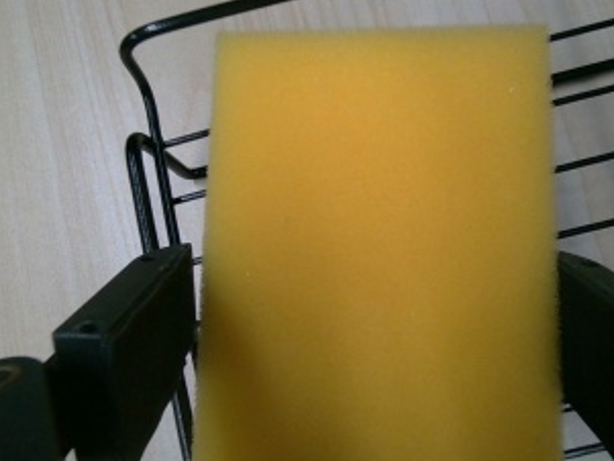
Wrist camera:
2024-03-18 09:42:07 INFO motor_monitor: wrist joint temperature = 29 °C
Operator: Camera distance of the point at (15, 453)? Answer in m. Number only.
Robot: 0.046
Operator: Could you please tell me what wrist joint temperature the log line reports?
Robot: The log line reports a wrist joint temperature of 29 °C.
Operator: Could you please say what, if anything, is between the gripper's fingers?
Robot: A yellow sponge.
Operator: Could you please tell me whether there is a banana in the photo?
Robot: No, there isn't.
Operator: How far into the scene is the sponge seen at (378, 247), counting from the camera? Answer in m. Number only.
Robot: 0.075
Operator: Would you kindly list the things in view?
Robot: A yellow sponge, a black wire rack or basket, black gripper fingers and a light wood-grain surface are in view.
